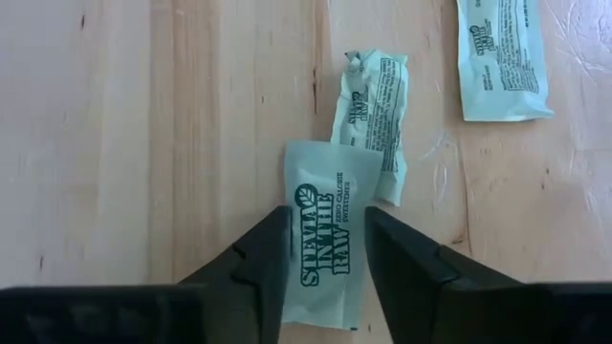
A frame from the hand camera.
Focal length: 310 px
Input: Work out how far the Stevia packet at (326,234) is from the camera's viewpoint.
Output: 10.4 centimeters
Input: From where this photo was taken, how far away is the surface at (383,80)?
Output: 11.2 centimeters
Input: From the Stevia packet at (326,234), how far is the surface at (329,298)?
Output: 2.1 centimeters
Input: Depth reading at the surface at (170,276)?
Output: 10.4 centimeters
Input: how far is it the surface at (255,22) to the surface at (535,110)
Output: 11.0 centimeters
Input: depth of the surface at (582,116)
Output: 11.7 centimeters
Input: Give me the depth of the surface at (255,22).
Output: 11.9 centimeters
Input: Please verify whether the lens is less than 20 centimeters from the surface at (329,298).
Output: Yes
